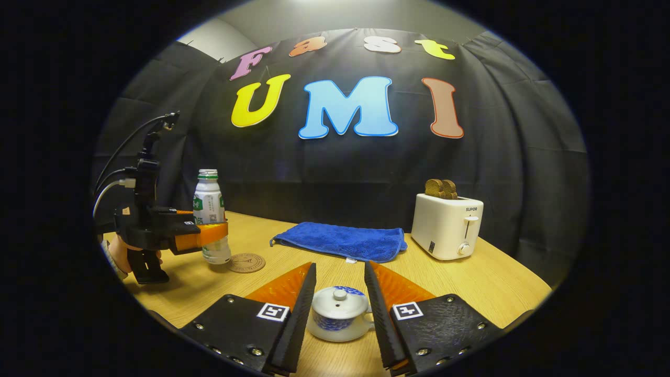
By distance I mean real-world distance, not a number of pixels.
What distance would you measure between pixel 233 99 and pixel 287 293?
96.5 centimetres

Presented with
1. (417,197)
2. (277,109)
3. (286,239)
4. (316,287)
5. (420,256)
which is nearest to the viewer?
(316,287)

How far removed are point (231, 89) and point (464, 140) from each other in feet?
3.90

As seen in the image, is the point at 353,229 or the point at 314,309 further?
the point at 353,229

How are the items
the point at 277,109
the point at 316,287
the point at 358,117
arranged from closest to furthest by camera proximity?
the point at 316,287
the point at 358,117
the point at 277,109

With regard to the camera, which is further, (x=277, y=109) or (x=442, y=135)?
(x=277, y=109)

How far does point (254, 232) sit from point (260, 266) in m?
0.26

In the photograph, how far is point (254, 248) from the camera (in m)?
0.39

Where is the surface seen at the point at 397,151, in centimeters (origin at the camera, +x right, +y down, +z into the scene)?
(21.9, -16.7, 54.7)

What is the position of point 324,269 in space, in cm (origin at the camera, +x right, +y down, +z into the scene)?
(-2.3, 18.0, 31.6)

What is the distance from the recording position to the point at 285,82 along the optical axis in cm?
57.9

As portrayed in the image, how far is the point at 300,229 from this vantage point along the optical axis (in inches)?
20.88

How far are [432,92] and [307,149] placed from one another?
0.60 m

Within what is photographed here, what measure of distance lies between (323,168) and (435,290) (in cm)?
53.7

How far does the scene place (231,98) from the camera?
2.042 ft

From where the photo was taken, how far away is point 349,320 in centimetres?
11.4

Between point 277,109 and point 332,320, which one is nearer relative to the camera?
point 332,320

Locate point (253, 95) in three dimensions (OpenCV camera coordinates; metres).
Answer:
(-0.393, -0.530, 0.601)

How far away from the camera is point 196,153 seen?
0.69 meters

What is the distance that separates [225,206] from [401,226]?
820mm

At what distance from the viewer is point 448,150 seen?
518mm

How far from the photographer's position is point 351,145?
57.0 centimetres

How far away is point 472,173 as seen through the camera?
0.51 meters
